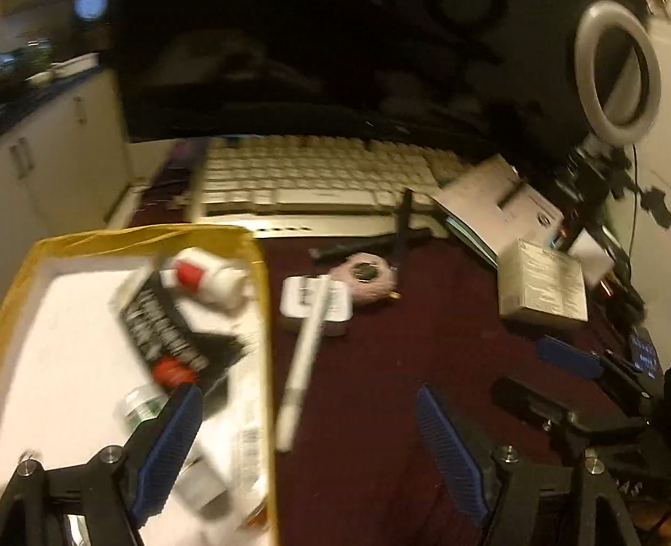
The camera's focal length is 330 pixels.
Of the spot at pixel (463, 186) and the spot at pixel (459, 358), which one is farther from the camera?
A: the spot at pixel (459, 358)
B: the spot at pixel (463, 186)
B
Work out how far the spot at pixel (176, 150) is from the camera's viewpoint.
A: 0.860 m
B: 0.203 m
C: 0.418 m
C
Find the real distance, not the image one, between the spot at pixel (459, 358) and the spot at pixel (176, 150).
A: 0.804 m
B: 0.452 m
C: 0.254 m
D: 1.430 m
B
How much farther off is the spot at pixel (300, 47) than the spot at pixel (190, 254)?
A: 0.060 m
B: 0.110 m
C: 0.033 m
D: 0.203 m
A
